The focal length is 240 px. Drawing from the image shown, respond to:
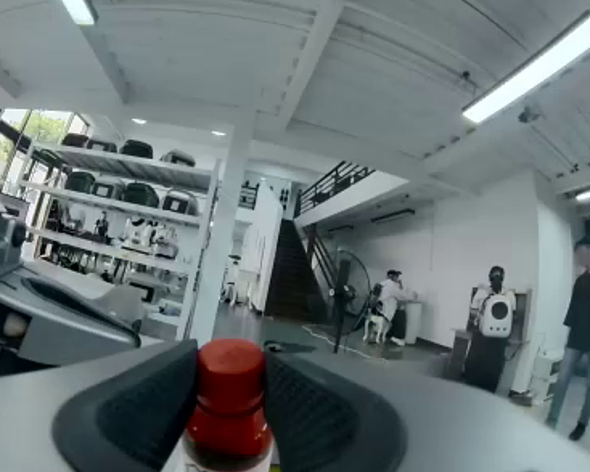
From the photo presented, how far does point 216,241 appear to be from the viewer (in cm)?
235.0

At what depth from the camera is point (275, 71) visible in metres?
1.957

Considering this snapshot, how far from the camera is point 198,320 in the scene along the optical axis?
2198 millimetres

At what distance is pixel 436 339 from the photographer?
3.847m

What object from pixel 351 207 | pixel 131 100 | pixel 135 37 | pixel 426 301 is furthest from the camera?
pixel 351 207

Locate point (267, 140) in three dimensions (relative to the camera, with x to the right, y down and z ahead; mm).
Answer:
(-286, -1110, 2686)

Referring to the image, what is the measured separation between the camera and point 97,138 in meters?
1.759

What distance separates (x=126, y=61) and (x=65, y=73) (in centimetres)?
90.5

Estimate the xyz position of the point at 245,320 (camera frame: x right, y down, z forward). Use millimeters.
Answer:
(-729, 1319, 3629)

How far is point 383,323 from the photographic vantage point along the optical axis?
3.897m

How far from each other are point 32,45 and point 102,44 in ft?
2.977

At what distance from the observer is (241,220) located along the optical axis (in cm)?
714.2

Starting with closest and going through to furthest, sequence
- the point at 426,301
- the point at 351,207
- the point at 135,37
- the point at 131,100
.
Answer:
1. the point at 135,37
2. the point at 131,100
3. the point at 426,301
4. the point at 351,207

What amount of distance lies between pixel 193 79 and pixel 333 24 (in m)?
1.533

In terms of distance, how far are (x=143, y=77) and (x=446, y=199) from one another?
16.035 feet

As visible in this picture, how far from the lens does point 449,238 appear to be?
399.6 cm

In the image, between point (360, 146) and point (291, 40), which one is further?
point (360, 146)

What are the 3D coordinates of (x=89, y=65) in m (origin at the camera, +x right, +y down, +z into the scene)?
(-2.031, -1.804, 1.559)

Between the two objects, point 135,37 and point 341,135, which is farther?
point 341,135

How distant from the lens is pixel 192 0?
1.172 m

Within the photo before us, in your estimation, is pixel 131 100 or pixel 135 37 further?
pixel 131 100

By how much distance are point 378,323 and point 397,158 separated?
2.487 metres

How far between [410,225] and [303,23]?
4340 mm
